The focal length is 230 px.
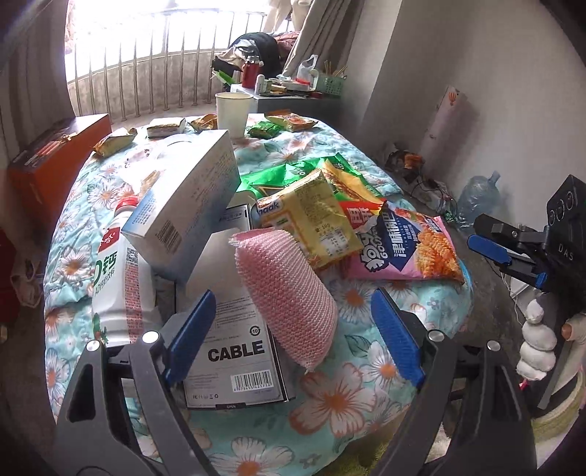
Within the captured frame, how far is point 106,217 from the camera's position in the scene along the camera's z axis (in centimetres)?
21.9

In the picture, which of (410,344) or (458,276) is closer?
(410,344)

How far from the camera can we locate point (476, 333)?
739 millimetres

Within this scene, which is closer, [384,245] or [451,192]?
[384,245]

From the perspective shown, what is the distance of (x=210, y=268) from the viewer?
0.605 ft

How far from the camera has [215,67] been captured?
1342mm

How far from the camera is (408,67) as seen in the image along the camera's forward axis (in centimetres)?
104.3

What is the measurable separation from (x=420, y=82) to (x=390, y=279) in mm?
1704

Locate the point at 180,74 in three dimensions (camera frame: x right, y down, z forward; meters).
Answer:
(-1.092, -1.510, 1.547)

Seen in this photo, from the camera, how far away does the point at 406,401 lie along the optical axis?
0.169 m

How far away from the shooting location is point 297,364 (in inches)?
6.83

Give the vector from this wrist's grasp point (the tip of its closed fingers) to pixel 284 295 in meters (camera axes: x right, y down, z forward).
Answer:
(-0.007, 0.005, 0.010)

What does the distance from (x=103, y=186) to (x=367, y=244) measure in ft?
1.297

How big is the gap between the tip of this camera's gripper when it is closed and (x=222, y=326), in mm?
67

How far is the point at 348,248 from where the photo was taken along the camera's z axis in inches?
8.63

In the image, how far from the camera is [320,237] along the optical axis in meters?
0.223

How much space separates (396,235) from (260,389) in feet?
0.817

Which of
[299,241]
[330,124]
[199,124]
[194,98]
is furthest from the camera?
[194,98]

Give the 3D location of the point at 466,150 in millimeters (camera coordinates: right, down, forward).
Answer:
(1244, -597, 1201)

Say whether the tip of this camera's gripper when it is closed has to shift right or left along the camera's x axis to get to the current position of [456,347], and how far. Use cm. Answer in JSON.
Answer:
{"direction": "right", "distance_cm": 6.3}

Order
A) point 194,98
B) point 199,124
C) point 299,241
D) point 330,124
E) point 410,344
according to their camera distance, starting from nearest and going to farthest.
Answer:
point 410,344
point 299,241
point 199,124
point 330,124
point 194,98

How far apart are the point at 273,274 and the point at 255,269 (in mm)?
12

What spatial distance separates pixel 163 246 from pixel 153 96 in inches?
91.29

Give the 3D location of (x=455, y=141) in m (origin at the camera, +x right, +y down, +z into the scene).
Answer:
(1.185, -0.671, 1.256)

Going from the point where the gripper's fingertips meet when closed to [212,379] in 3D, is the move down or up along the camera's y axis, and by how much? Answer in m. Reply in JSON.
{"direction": "down", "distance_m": 0.069}

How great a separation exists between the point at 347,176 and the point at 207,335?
29.7 centimetres

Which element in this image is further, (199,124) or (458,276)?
(199,124)
